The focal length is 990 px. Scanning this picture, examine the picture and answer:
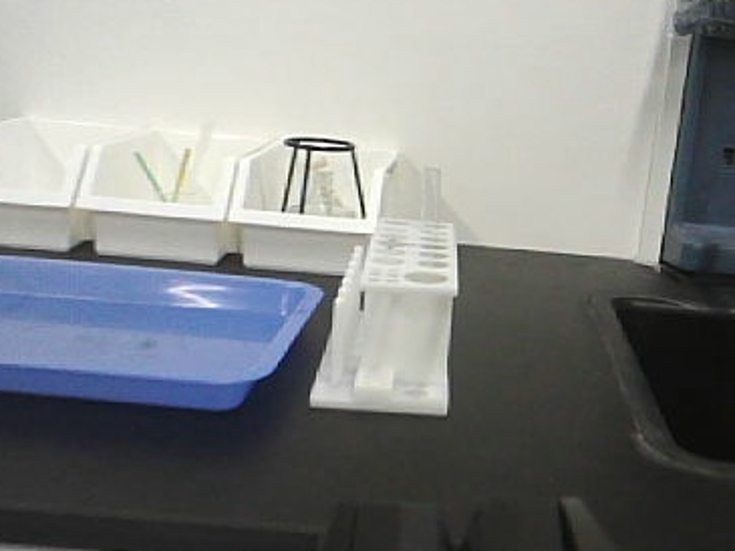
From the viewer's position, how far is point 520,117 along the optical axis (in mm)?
1215

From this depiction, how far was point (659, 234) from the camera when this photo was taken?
1.211 m

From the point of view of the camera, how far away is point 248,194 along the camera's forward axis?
3.514ft

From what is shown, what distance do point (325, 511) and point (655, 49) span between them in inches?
32.45

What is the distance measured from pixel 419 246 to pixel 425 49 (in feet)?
1.597

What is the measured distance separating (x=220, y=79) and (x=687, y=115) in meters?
0.566

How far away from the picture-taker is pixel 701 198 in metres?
1.180

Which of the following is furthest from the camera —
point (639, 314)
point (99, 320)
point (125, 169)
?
point (125, 169)

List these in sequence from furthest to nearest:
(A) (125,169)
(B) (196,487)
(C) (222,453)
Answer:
(A) (125,169)
(C) (222,453)
(B) (196,487)

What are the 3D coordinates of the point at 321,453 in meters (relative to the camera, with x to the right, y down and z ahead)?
(-0.030, 0.113, 0.629)

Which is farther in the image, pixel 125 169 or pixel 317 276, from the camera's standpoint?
pixel 125 169

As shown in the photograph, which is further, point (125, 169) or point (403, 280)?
point (125, 169)

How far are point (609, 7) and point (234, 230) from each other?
515mm

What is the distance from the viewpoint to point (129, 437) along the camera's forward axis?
2.113 feet

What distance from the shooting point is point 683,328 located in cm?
102.7

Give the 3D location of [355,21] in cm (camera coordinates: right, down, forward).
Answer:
(-1.4, -30.5, 121.0)

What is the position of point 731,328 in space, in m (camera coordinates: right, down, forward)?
(0.383, 0.056, 1.022)

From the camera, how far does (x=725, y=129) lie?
45.58 inches

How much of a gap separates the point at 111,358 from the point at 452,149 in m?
0.589

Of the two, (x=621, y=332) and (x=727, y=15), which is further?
(x=727, y=15)

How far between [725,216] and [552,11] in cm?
32.4

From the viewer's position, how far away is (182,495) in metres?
0.571

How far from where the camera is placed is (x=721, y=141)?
45.75 inches
